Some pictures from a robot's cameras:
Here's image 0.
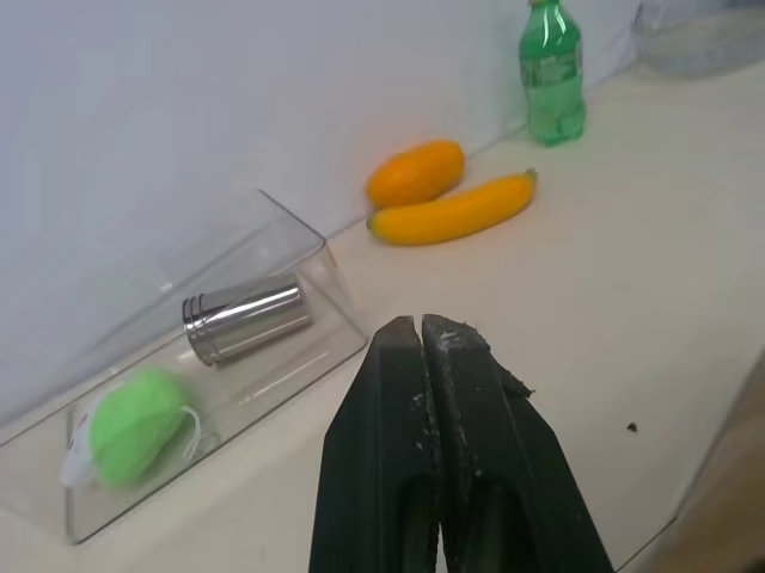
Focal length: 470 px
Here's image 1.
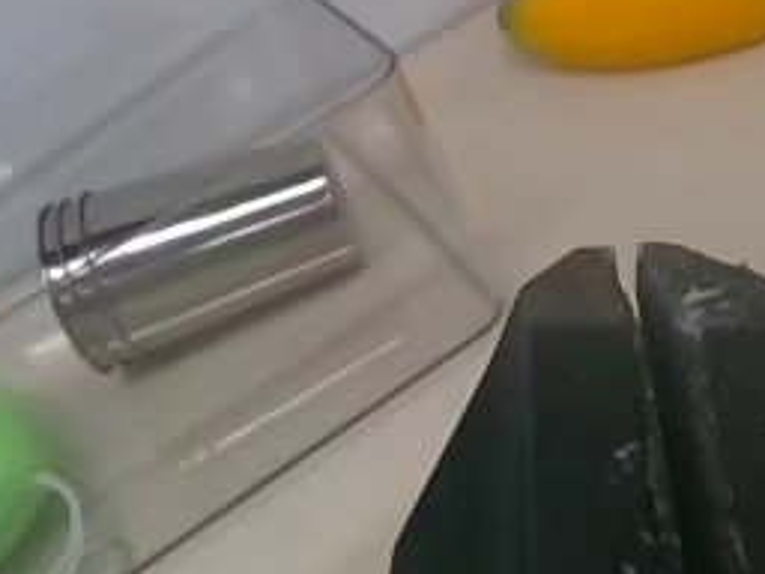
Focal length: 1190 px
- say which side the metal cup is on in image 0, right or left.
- left
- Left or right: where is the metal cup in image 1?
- left
